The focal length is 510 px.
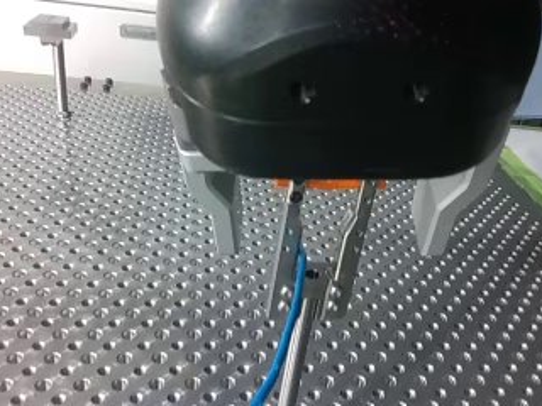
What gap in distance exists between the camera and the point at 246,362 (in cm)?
31.5

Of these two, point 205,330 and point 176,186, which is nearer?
point 205,330

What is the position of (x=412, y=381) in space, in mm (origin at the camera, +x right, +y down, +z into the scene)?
(89, 112, 317)

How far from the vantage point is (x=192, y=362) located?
310mm

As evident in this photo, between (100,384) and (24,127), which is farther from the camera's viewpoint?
(24,127)

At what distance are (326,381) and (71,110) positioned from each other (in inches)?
19.40

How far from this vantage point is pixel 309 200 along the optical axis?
20.35 inches

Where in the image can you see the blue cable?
(293, 312)

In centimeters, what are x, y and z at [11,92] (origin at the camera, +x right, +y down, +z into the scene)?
(-33.3, -14.2, 68.2)

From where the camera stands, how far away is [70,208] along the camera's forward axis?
1.468 feet

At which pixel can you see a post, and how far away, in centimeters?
(290, 383), 21.7 centimeters

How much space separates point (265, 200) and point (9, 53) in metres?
0.859

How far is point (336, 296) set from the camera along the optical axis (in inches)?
7.67

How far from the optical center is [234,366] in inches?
12.24

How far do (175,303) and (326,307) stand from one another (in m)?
0.183

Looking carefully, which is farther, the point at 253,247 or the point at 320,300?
the point at 253,247

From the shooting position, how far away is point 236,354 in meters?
0.319

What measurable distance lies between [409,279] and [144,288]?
0.207 meters

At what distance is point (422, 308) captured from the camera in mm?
386
